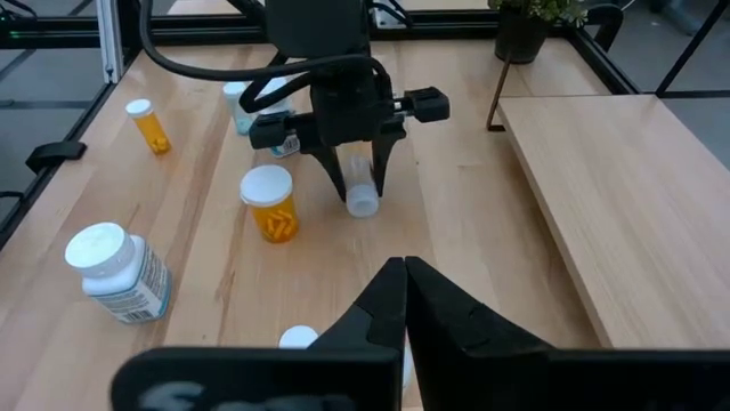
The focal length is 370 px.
Input: Would pushing the white cap seen at (267, 184) toward the bottle seen at (118, 264) send it rightward in this image?
Output: No
Input: To nest the white cap seen at (267, 184) onto the bottle seen at (118, 264), which horizontal direction must the white cap seen at (267, 184) move as the camera sees it: right or left?
Output: Left
